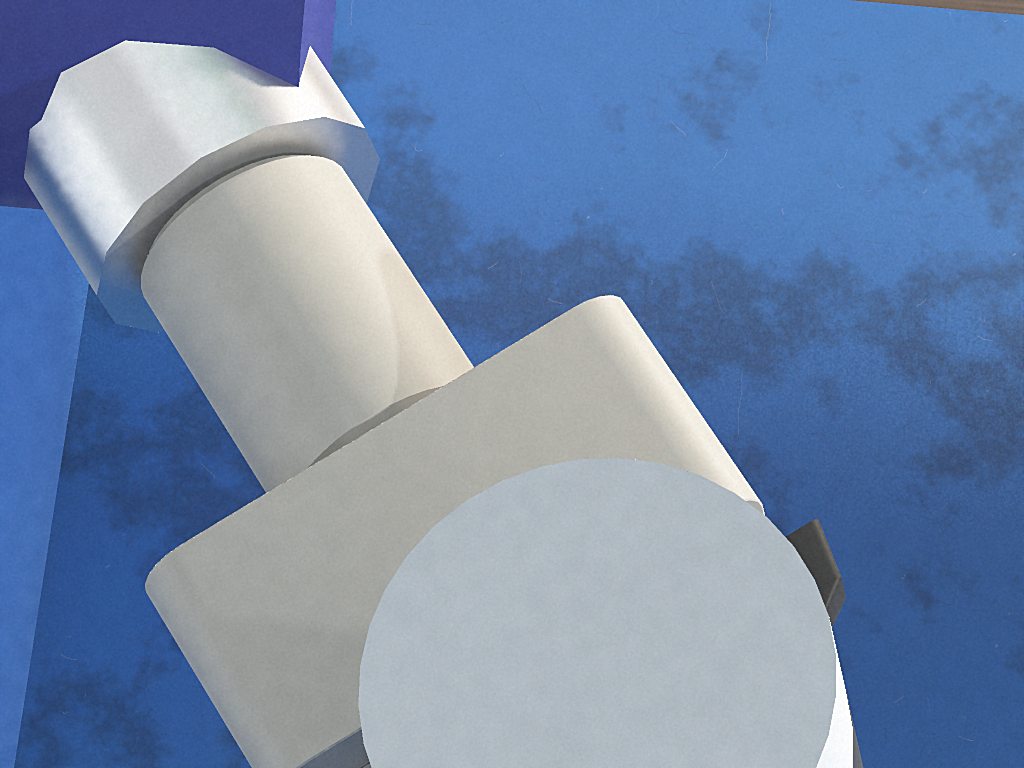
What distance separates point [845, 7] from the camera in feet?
7.0
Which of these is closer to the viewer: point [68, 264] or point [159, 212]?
point [159, 212]
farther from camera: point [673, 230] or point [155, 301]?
point [673, 230]
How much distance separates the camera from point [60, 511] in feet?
6.6
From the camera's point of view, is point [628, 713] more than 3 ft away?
Nope.
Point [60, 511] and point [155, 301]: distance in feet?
3.3
